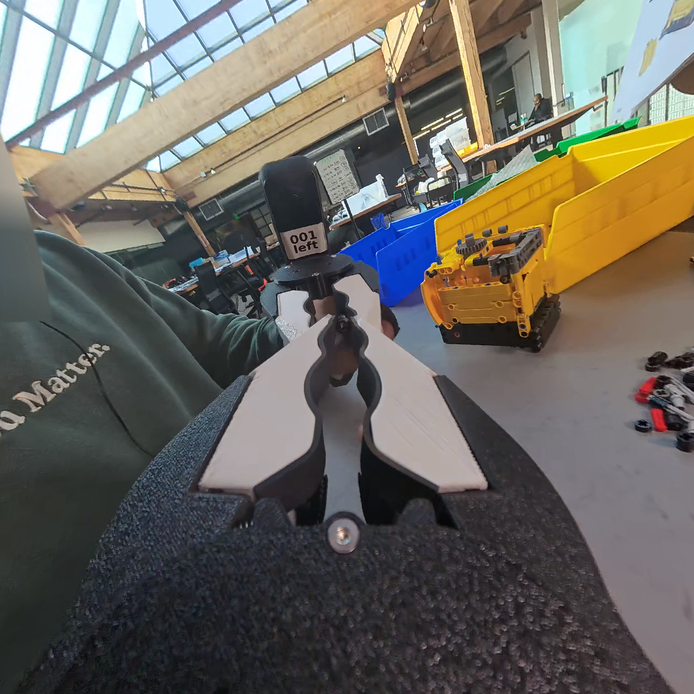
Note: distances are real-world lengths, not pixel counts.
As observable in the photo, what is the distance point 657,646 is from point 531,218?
22.15 inches

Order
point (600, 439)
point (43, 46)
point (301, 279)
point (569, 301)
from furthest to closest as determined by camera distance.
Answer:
point (43, 46) → point (569, 301) → point (301, 279) → point (600, 439)

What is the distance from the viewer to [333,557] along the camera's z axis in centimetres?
4.9

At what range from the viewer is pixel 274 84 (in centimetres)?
406.2

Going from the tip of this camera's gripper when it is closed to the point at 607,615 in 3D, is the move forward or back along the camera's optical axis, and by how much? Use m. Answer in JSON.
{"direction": "back", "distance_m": 0.107}

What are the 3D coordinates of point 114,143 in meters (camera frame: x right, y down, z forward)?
(-3.350, -2.938, 4.200)

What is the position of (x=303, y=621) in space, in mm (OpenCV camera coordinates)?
(-6, 40, 42)

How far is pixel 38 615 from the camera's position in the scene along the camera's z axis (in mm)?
151

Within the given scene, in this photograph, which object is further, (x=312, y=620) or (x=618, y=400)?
(x=618, y=400)

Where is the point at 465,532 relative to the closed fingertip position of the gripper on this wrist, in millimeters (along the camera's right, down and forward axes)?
(21, 48, -100)

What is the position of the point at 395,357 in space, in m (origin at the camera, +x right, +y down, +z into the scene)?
(0.017, 0.004, 0.104)

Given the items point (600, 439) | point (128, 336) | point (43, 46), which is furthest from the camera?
point (43, 46)

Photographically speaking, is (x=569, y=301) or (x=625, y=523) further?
(x=569, y=301)

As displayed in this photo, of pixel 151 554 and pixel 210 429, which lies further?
pixel 210 429

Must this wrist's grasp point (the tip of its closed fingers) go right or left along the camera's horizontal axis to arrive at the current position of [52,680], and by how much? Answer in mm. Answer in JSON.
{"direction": "left", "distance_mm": 40}

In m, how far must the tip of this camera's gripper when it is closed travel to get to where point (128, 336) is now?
0.27

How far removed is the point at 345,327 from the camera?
14.2cm

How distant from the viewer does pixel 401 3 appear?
12.044 ft

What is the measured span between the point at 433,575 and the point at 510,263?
10.06 inches

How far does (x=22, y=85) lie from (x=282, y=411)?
254.55 inches

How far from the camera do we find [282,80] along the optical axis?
4.05m

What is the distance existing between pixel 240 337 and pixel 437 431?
371 millimetres

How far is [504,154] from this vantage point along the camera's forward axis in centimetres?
314.3

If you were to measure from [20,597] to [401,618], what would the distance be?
221mm

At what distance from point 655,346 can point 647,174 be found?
21.1cm

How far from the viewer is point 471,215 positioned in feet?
1.58

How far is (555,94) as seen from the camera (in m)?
4.65
